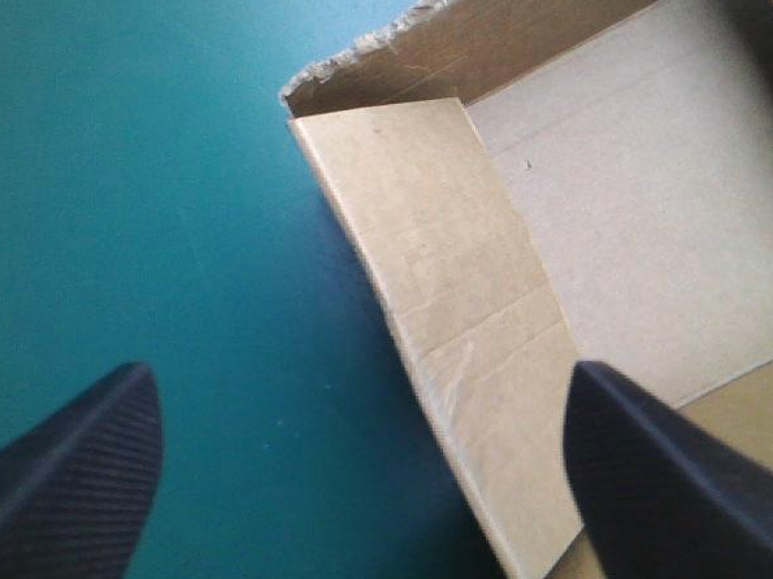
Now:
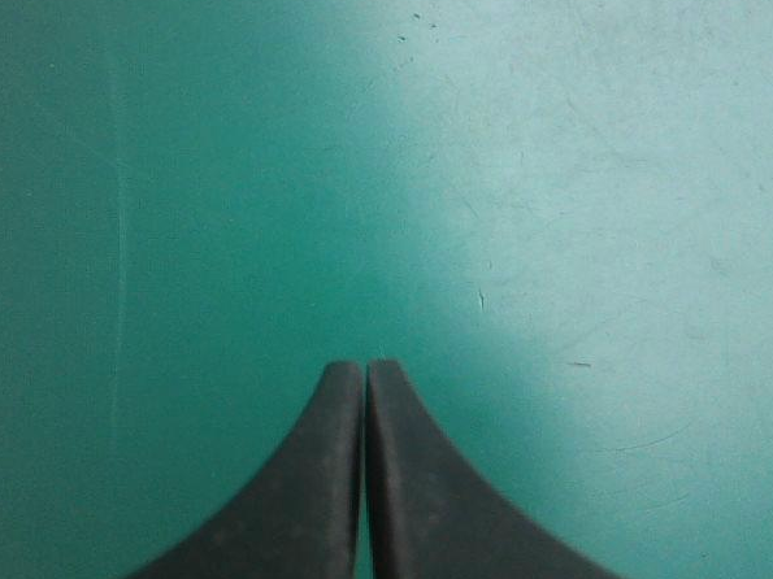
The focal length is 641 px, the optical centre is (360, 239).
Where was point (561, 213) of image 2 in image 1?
out of view
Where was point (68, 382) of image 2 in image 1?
out of view
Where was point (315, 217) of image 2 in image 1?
out of view
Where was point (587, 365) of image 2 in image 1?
out of view
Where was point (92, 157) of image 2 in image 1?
out of view
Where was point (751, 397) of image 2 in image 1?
out of view
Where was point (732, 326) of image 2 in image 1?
out of view
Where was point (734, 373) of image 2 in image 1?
out of view
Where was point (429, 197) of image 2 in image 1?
out of view
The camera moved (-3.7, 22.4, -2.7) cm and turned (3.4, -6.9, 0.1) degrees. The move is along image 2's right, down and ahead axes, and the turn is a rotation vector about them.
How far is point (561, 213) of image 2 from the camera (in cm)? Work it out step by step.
Same point in image 1: out of view, so can't triangulate
Depth ≈ 30.7 cm
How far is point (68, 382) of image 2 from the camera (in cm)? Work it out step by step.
Same point in image 1: out of view, so can't triangulate
Depth ≈ 33.9 cm
